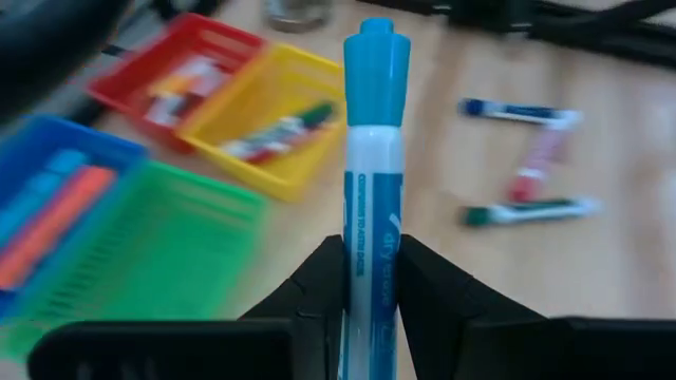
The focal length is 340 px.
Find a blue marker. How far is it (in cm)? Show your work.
Location: (376, 137)
Endpoints: (343, 198), (402, 199)
Size in the image = sqrt((402 - 343)^2 + (199 - 198)^2) = 59 px
True size: about 1.6 cm
Distance from the camera = focal length * true size / size in the image = 340 * 1.6 / 59 = 9.2 cm
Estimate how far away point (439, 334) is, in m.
0.07
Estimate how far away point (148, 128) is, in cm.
32.3
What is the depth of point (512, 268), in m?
0.29
